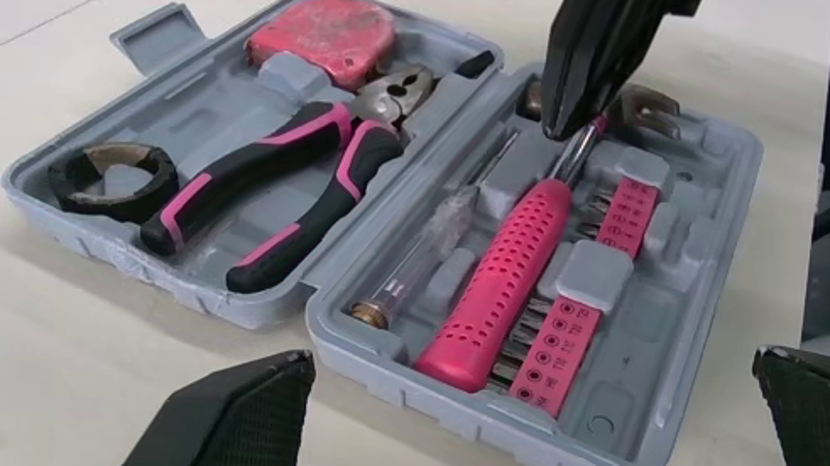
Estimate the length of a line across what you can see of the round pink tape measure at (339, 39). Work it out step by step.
Actual size ≈ 5.9 cm
Endpoints: (269, 21), (387, 52)
Apparent size = √((387 − 269)² + (52 − 21)²) = 122 px
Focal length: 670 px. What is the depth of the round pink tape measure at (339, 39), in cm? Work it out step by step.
Depth = focal length × actual size ÷ apparent size = 670 × 5.9 ÷ 122 = 32.4 cm
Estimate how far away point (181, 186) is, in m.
0.251
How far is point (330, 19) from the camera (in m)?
0.325
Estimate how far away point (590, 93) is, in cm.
23.1
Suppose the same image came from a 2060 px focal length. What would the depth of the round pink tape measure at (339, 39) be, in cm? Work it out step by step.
Depth = focal length × actual size ÷ apparent size = 2060 × 5.9 ÷ 122 = 99.6 cm
